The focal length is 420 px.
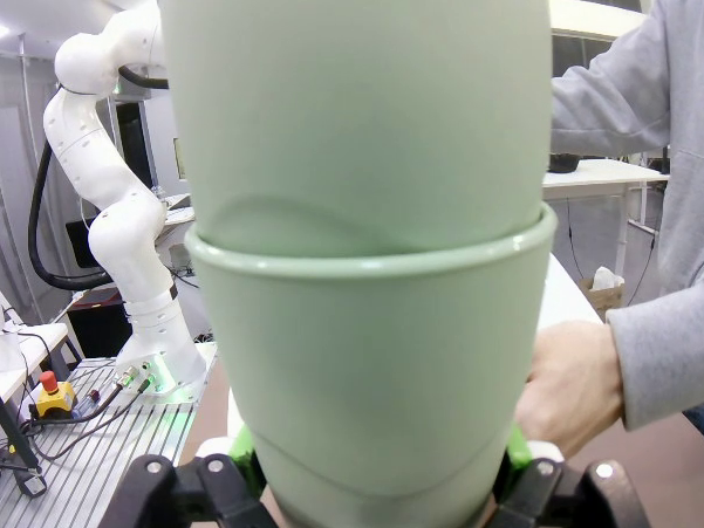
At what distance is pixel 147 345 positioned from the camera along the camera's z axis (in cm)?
78.7

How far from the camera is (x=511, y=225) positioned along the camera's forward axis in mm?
65

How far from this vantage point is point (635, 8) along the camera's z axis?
4.694 metres

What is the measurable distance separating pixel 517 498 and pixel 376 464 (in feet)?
0.123

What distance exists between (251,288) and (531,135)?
0.170 feet

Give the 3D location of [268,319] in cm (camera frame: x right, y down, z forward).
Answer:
(-1.3, 0.9, 6.7)

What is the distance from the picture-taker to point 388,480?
0.257ft

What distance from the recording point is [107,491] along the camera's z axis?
54.5cm

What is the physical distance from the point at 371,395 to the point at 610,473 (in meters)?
0.067

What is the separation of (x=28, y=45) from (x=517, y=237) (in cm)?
488.2

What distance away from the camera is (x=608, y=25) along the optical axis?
4.941 m

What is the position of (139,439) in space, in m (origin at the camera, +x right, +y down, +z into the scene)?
(-0.401, 0.329, 0.674)

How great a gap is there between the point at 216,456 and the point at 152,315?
2.498 feet

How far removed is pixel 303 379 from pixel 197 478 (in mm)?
51

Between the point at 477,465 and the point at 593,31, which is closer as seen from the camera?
the point at 477,465

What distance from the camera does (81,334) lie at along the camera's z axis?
6.689ft

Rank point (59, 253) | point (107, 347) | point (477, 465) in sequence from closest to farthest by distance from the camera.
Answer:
point (477, 465)
point (107, 347)
point (59, 253)

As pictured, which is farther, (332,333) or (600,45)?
(600,45)

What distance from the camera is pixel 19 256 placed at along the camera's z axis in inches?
116.91

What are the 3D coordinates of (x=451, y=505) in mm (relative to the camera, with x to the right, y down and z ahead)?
(24, 57, 86)

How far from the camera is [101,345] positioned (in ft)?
6.827

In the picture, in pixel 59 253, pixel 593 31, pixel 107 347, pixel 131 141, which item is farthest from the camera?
pixel 593 31

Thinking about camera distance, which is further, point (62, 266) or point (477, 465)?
point (62, 266)
